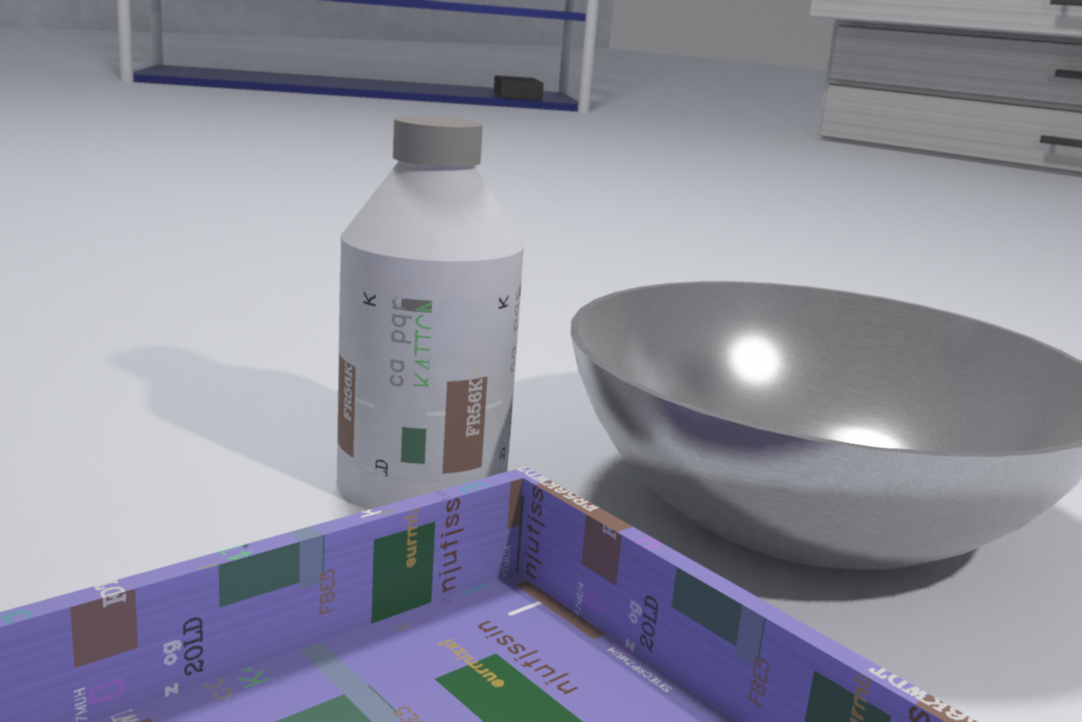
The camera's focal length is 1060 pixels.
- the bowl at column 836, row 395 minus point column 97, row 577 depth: 137 mm
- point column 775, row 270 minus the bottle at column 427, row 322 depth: 443 mm
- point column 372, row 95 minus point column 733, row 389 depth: 1387 mm
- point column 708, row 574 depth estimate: 277 mm
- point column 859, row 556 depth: 328 mm
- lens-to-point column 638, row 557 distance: 290 mm
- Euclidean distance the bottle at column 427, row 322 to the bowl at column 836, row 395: 199 mm
